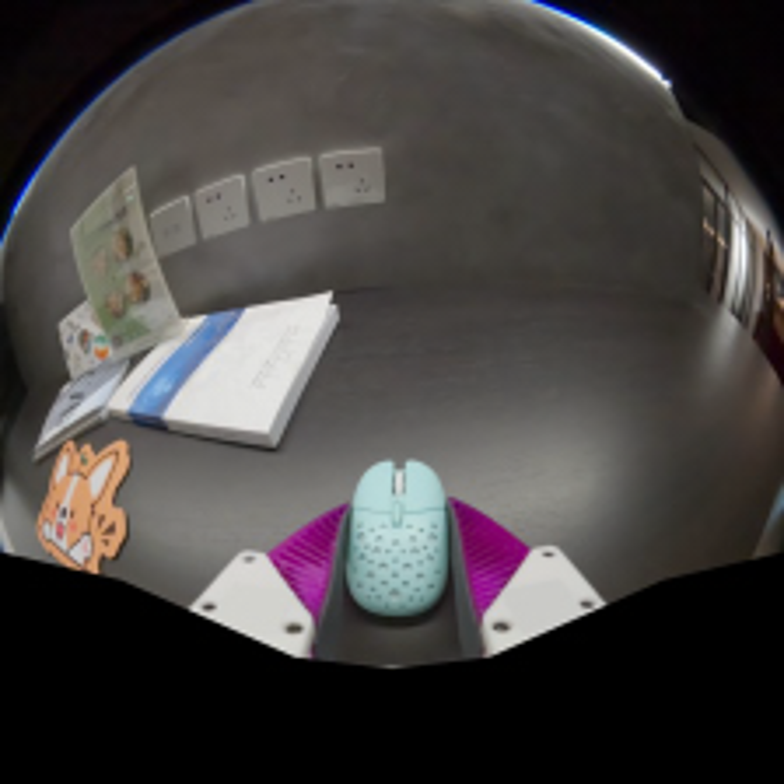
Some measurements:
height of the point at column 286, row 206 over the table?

16.1 centimetres

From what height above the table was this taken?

19.4 centimetres

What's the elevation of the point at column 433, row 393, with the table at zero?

0.0 centimetres

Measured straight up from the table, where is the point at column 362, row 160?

21.4 centimetres

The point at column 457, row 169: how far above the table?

19.6 centimetres

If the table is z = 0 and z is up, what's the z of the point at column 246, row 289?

4.0 centimetres

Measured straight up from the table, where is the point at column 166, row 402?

2.4 centimetres

